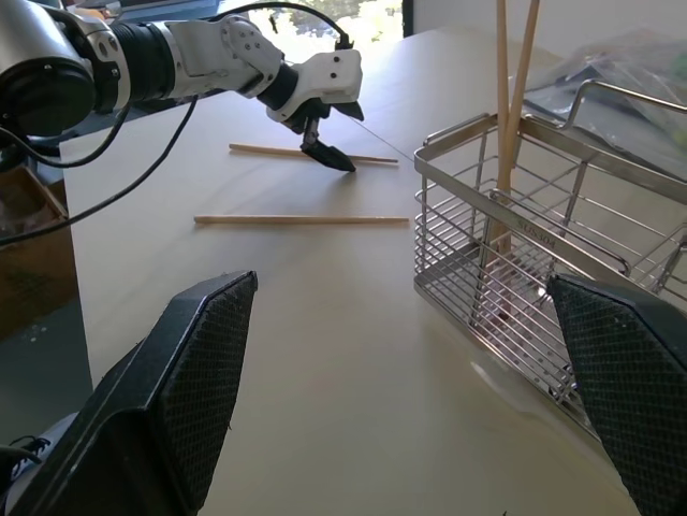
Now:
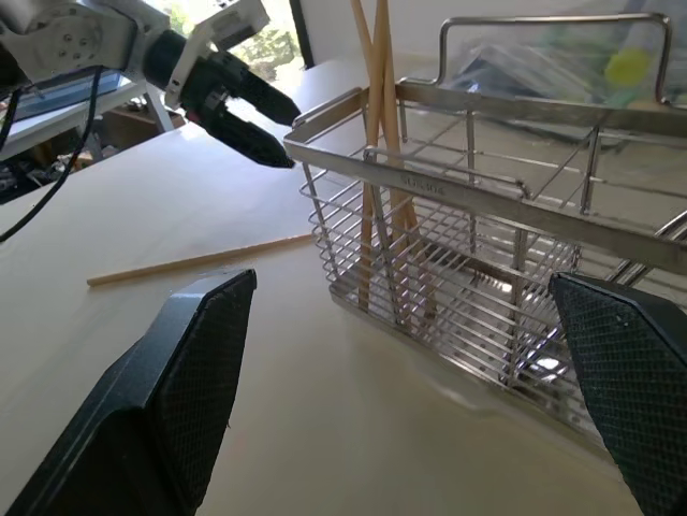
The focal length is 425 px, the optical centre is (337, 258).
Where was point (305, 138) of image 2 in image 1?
[430, 155]
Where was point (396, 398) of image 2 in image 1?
[456, 385]
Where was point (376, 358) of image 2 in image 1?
[443, 347]
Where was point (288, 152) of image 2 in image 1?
[415, 163]
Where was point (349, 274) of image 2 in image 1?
[432, 268]
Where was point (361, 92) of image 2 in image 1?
[487, 118]
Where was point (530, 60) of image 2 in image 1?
[649, 86]
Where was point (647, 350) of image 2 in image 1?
on the gripper
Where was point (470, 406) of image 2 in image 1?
[518, 408]
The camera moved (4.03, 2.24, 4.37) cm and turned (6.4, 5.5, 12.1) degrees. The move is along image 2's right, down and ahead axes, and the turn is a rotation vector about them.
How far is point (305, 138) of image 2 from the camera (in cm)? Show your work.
Same point in image 1: (430, 155)
Lens distortion: small
Without the rotation = (430, 155) rotated by (-6.4, -5.5, -12.1) degrees = (369, 193)
Shift in x = 369 − 305 = 64 px
Pixels from centre = 369 − 337 = 32 px
Depth = (focal length × move right − pixels from centre × move ahead) / shift = (425 × 4.03 − 32 × 4.37) / 64 = (1712.75 − 139.84) / 64 = 1572.91 / 64 = 24.6 cm
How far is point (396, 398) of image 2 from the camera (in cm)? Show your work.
Same point in image 1: (456, 385)
Lens distortion: small
Without the rotation = (456, 385) rotated by (-6.4, -5.5, -12.1) degrees = (446, 410)
Shift in x = 446 − 396 = 50 px
Pixels from centre = 446 − 337 = 109 px
Depth = (focal length × move right − pixels from centre × move ahead) / shift = (425 × 4.03 − 109 × 4.37) / 50 = (1712.75 − 476.33) / 50 = 1236.42 / 50 = 24.7 cm
